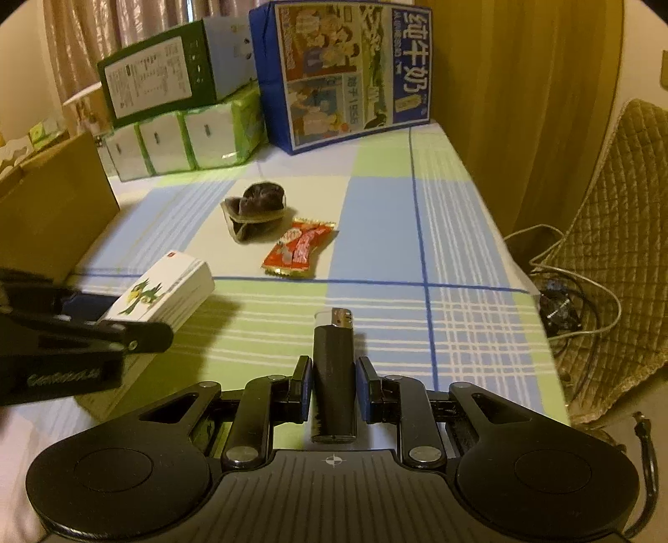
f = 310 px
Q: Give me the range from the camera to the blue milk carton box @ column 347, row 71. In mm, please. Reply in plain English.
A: In this image, the depth of the blue milk carton box @ column 347, row 71 is roughly 373 mm.
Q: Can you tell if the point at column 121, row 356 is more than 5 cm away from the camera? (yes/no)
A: yes
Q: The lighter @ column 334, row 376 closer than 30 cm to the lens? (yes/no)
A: yes
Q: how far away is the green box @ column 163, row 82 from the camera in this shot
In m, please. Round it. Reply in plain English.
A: The green box @ column 163, row 82 appears at a camera distance of 0.32 m.
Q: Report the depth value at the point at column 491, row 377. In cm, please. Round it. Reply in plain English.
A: Looking through the camera, the point at column 491, row 377 is about 18 cm away.
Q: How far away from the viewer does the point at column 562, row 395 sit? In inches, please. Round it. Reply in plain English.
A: In this image, the depth of the point at column 562, row 395 is roughly 6 in.
